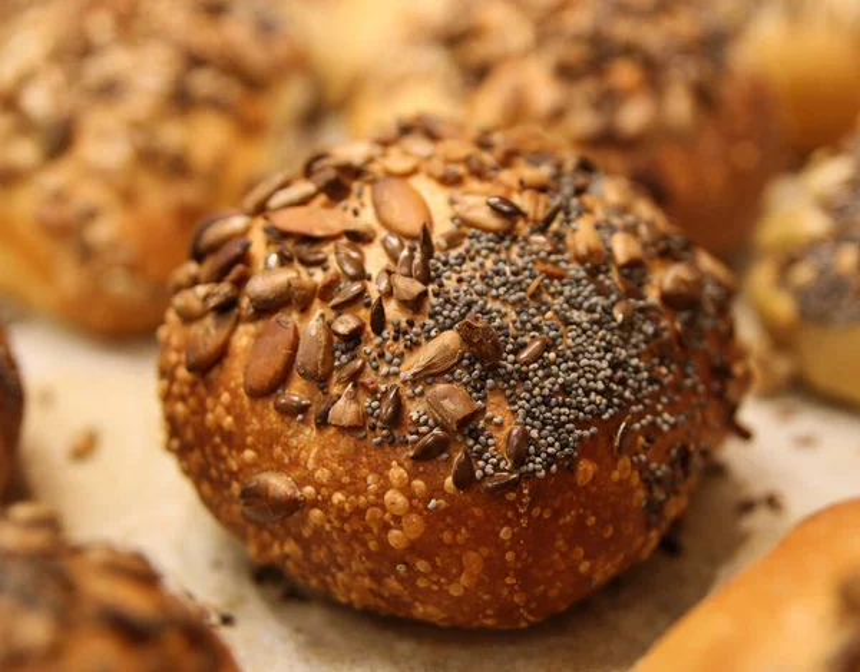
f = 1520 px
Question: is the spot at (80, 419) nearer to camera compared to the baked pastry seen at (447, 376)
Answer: no

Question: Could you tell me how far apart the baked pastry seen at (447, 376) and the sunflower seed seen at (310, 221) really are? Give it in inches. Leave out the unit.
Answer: 1.3

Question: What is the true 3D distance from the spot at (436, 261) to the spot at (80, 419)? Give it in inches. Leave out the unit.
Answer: 3.3

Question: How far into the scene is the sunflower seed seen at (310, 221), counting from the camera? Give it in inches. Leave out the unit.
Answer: 8.7

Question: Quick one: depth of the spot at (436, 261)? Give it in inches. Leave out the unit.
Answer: 8.5

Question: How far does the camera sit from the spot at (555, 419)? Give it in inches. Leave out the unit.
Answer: 8.2

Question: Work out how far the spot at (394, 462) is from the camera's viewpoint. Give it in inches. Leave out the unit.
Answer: 8.2

